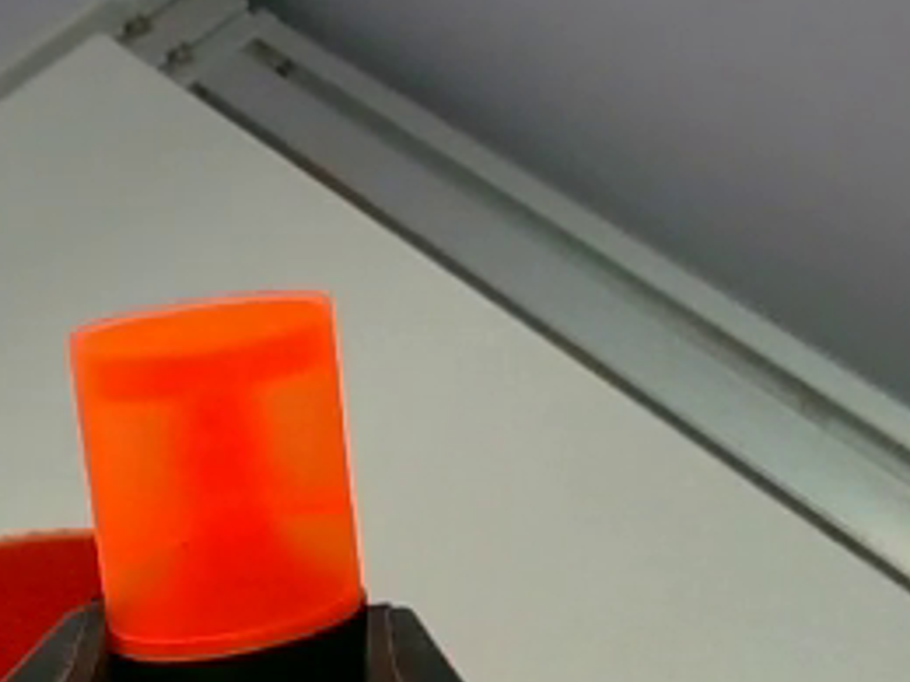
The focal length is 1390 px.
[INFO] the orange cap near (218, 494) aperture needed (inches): 1.0
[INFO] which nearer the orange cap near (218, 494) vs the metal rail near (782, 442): orange cap
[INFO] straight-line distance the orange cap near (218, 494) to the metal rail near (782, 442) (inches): 9.9
